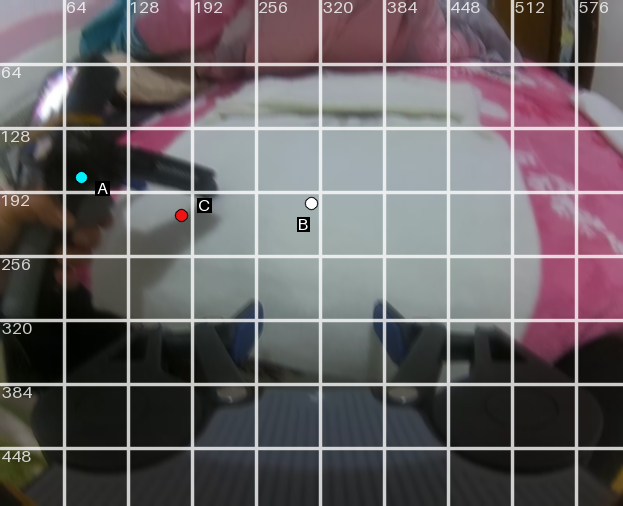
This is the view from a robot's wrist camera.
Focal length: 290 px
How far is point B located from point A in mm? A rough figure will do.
177 millimetres.
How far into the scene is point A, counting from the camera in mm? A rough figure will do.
140 millimetres.
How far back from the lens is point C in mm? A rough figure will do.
242 millimetres.
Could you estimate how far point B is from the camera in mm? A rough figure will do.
233 millimetres.
